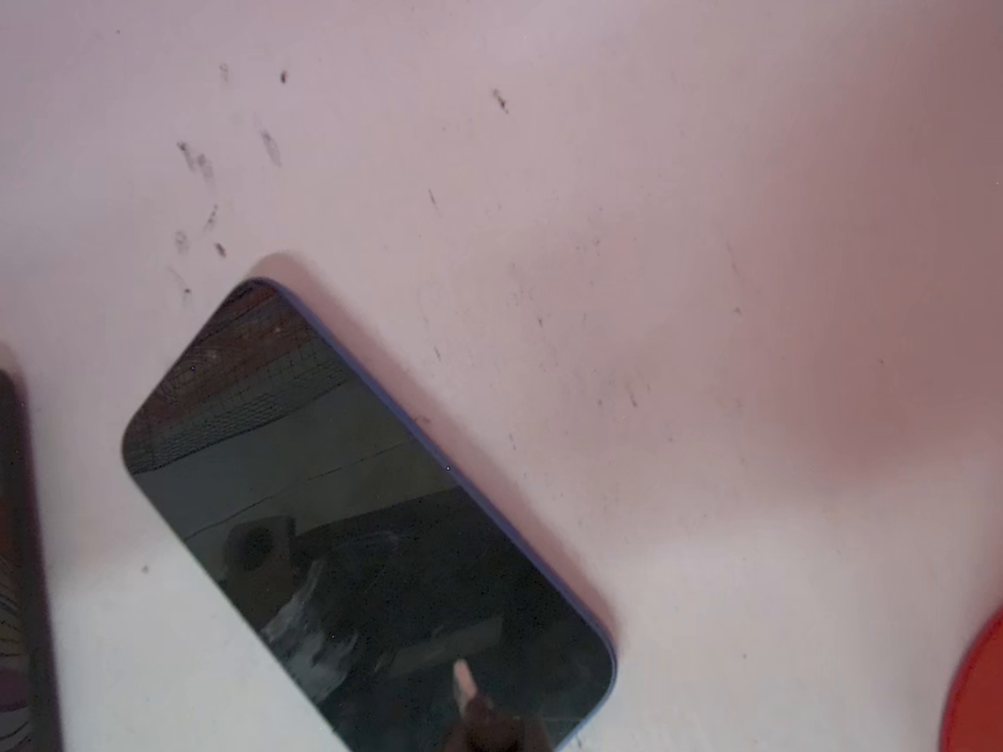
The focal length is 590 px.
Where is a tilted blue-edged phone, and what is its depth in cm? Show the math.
Location: (360, 527)
Edge pixels: (254, 632), (459, 468)
Span in the image = √((459 − 254)² + (632 − 468)²) = 263 px
Actual span ≈ 7.6 cm
Depth = focal length × actual span ÷ span in the image = 590 × 7.6 ÷ 263 = 17.0 cm
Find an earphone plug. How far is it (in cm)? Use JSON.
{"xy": [462, 678], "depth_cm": 15.9}
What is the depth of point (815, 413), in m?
0.152
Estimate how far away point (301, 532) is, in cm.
17.4
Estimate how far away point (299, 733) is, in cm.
17.4
